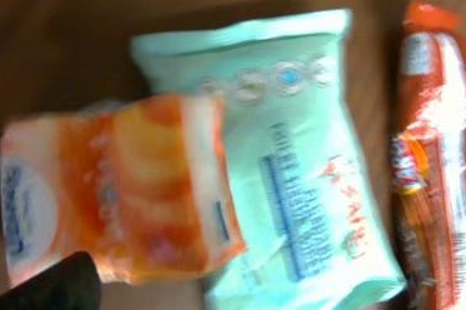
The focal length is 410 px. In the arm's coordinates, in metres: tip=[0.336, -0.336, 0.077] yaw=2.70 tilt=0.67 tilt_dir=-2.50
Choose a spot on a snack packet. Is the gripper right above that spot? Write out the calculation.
Snack packet: pixel (450, 179)
Where the gripper would land: (239, 251)
Error right in the picture ≈ 0.104 m
Error up in the picture ≈ 0.028 m
Picture right, in the arm's axes = (cos(yaw), sin(yaw)) = (cos(2.70), sin(2.70)) = (-0.904, 0.427)
Picture up, in the arm's axes = (-sin(yaw), cos(yaw)) = (-0.427, -0.904)
Move = error right × picture right + error up × picture up = 0.104 × (-0.904, 0.427) + 0.028 × (-0.427, -0.904) = (-0.106, 0.019) m
Goal = tip + move = (0.336, -0.336) + (-0.106, 0.019) = (0.230, -0.317) m
Length of the move = √((-0.106)² + 0.019²) = 0.108 m
Lined up (within 0.02 m)? 0.108 ≥ 0.02, so no
